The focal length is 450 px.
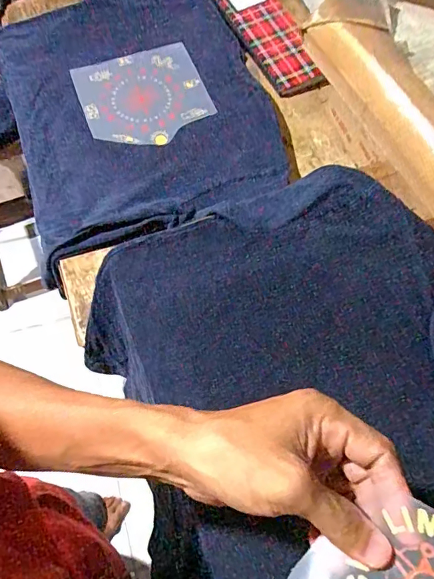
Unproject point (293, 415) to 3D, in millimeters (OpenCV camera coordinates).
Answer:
(39, 67, 245)

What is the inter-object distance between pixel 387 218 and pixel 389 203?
0.02 meters

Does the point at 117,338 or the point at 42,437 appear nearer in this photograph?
the point at 42,437

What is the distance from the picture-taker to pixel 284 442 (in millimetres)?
238

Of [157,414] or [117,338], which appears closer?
[157,414]

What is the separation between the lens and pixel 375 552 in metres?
0.23

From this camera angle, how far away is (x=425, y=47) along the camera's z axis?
0.694 feet

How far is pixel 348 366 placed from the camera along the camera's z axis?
48.7 centimetres

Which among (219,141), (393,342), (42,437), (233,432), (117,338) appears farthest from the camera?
(219,141)

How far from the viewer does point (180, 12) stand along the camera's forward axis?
93.8cm

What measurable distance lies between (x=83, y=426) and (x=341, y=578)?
6.34 inches

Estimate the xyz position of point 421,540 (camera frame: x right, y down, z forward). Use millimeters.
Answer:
(95, 118, 225)

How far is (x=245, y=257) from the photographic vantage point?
508mm

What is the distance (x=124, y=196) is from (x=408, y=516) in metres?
0.62

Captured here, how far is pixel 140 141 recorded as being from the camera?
0.79 metres

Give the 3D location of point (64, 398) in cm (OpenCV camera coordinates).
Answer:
(-10.2, 7.2, 28.9)

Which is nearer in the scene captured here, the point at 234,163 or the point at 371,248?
the point at 371,248

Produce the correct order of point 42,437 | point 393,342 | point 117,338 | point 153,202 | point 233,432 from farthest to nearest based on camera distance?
point 153,202 → point 117,338 → point 393,342 → point 42,437 → point 233,432

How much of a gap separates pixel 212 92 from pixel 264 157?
193 millimetres

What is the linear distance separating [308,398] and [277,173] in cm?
57.2

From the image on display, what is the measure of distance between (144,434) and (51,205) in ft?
1.92

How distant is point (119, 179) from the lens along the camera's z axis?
2.481ft

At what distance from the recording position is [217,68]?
0.88 m
